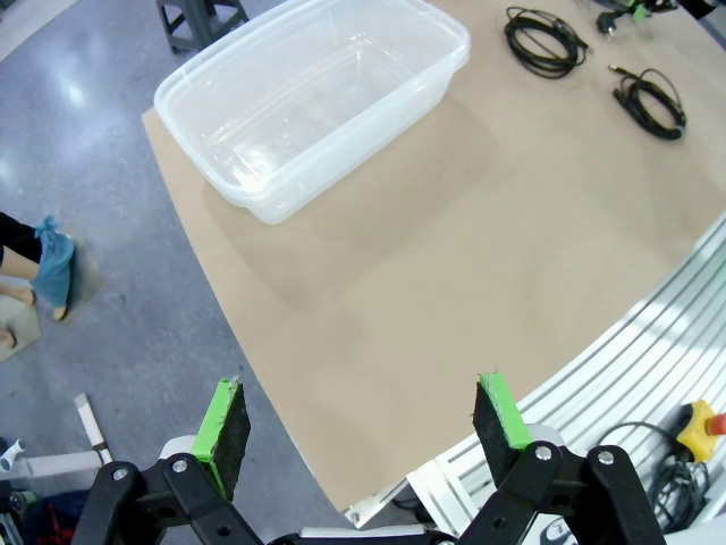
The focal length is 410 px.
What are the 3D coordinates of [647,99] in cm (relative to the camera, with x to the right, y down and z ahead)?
(47.8, -30.3, 52.1)

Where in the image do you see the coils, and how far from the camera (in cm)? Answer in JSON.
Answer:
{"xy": [547, 39], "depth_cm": 55.4}

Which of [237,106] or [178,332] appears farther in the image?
[178,332]

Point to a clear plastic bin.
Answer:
(312,97)

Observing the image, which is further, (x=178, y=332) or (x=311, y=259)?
(x=178, y=332)

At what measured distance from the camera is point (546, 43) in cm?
55.1

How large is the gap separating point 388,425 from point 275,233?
24.6 centimetres

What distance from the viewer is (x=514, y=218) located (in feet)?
1.525

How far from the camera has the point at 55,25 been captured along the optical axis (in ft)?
6.518

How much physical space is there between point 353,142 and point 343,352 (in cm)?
21.7

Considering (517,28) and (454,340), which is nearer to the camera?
(454,340)

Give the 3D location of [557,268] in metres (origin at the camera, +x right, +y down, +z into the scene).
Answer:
(0.231, -0.014, 0.447)

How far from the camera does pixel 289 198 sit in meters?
0.416

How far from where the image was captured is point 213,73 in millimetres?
428

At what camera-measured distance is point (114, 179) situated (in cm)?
154.3

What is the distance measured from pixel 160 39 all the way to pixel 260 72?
192.8 centimetres

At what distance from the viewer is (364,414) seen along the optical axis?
0.408 metres

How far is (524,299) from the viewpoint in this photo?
0.438m

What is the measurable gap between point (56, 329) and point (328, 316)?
61.10 inches
